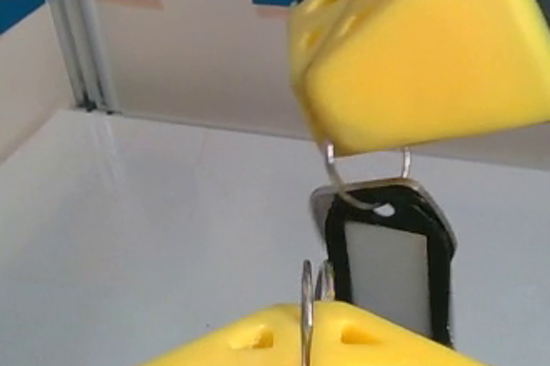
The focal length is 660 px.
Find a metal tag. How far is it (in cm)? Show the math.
Position in the image: (387, 235)
Edges: (334, 271), (450, 259)
Apparent size = sqrt((450 - 334)^2 + (271 - 259)^2) = 117 px
Physical size ≈ 2.0 cm
Distance = focal length * physical size / apparent size = 660 * 2.0 / 117 = 11.3 cm
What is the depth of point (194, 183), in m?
0.68
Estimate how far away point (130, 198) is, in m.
0.67
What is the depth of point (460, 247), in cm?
58.1
